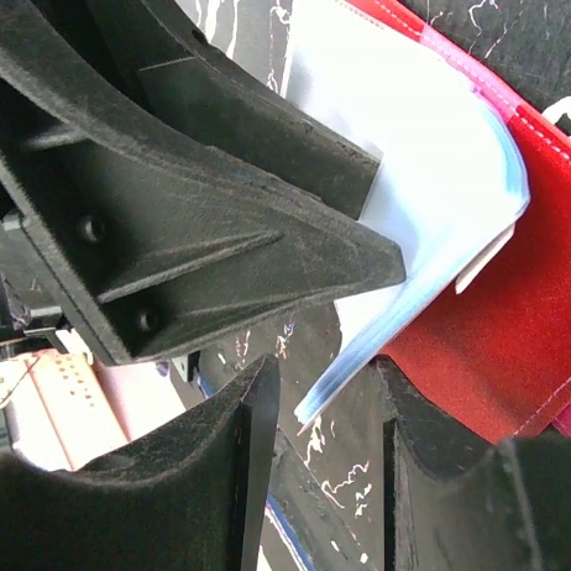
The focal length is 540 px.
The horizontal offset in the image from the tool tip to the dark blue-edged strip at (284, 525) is 31 millimeters left.
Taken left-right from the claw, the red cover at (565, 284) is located 63 millimeters right.
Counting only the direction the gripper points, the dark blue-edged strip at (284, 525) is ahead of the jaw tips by 24 millimeters.
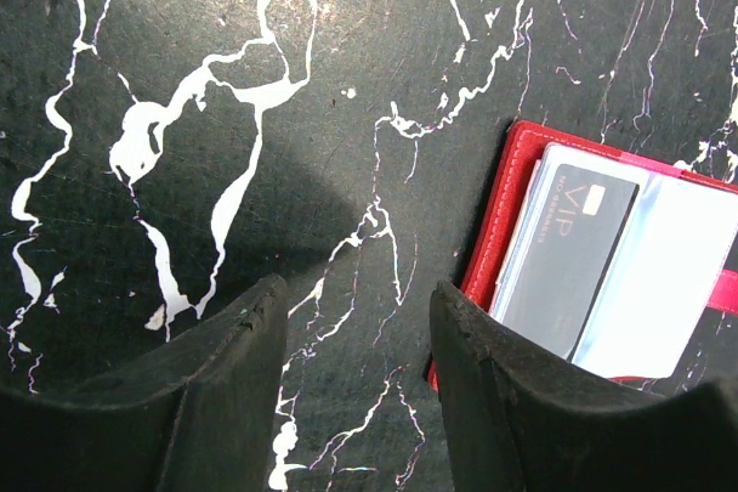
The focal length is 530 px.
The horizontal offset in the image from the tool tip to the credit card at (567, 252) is 79 millimeters right.
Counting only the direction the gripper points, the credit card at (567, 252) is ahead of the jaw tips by 36 millimeters.
